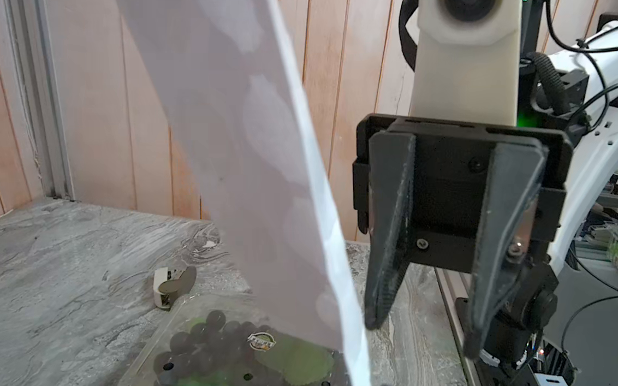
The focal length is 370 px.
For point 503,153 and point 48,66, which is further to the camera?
point 48,66

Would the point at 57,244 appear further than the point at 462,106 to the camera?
Yes

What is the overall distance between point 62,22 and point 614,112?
84.3 centimetres

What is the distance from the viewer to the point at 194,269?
556 mm

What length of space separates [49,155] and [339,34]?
1.847 ft

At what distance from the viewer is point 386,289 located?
0.13m

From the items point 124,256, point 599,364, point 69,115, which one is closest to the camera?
point 599,364

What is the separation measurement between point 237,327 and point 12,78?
598 mm

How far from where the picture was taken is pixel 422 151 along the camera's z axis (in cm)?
15.8

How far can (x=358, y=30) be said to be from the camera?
0.63m

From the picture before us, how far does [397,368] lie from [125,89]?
638mm

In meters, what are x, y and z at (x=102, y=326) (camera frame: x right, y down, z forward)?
(-0.233, 0.146, 0.478)

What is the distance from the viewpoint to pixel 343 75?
2.168ft

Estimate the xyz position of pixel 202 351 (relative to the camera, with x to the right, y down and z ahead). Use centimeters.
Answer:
(-8.9, 13.1, 34.4)

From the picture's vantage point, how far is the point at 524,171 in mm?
130

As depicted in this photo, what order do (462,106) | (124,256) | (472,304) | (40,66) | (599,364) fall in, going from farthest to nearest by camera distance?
1. (40,66)
2. (124,256)
3. (599,364)
4. (462,106)
5. (472,304)

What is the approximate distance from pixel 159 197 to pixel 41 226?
185mm

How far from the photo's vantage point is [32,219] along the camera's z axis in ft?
2.21

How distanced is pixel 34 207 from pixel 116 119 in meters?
0.19

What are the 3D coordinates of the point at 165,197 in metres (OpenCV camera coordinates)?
(-0.272, 0.010, 0.789)

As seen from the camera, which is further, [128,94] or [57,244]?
[128,94]

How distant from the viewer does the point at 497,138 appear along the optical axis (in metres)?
0.14

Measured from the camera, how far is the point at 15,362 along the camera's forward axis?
0.43 metres
